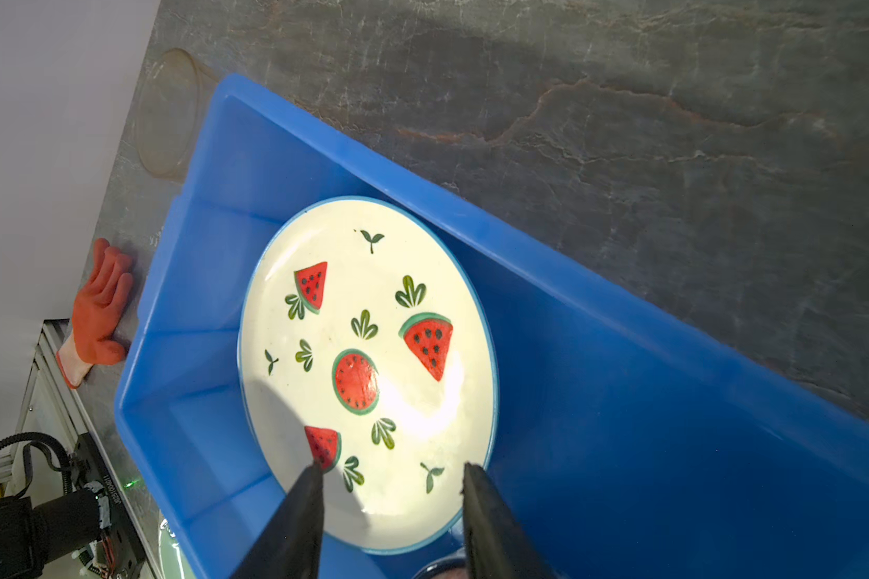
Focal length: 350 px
From the camera, how far is the cream doodle plate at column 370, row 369? 22.4 cm
Sideways, where's the blue plastic bin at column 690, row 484 compared to the fingertips? Right: 14.2 cm
Looking at this frame, should the TCP go left to align with the cream doodle plate? Write 1 for yes and 0 for no. 1
How far forward until the jaws are level with the blue plastic bin? 4.5 cm
